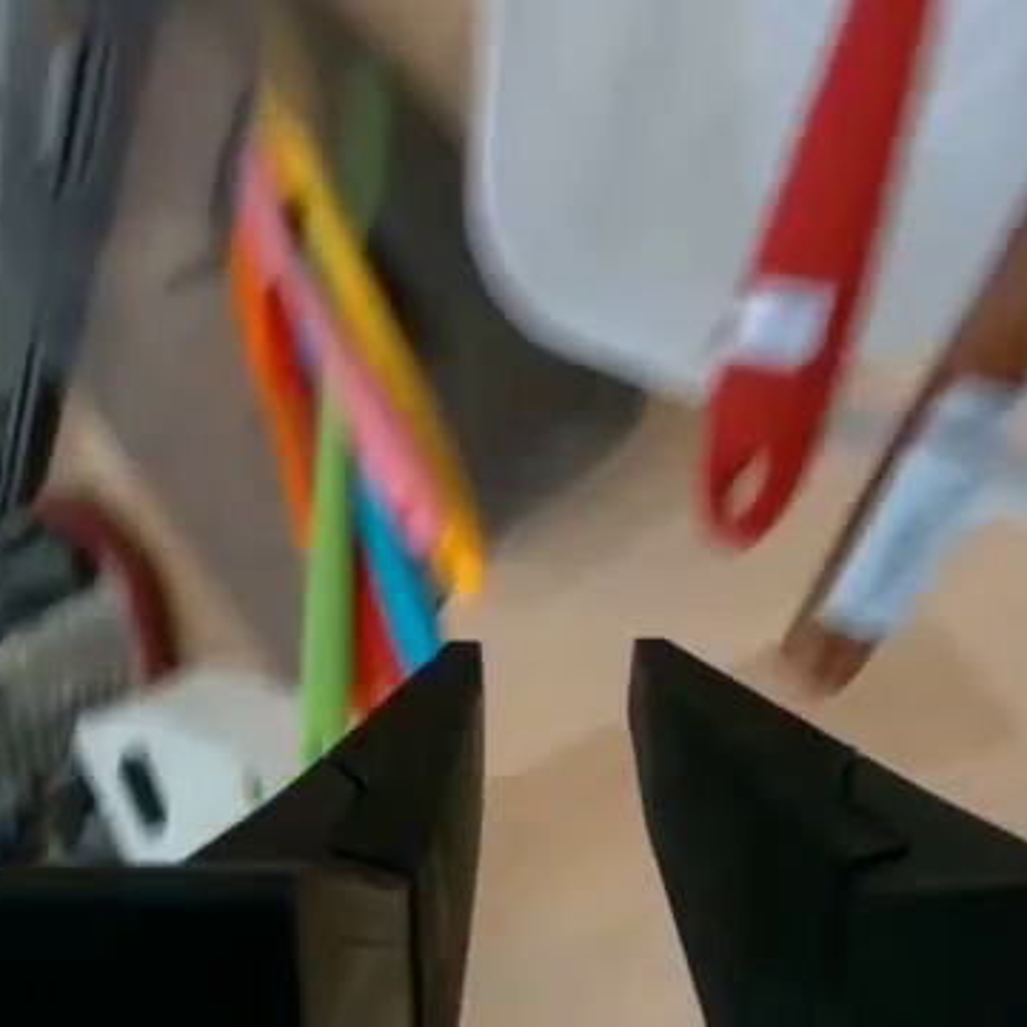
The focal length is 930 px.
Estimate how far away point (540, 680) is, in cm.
34.9
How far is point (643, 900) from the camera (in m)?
0.365
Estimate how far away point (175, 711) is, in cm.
49.1
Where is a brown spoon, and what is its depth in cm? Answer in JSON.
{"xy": [1008, 343], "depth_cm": 11.9}
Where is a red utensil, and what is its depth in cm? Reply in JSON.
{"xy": [823, 261], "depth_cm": 12.8}
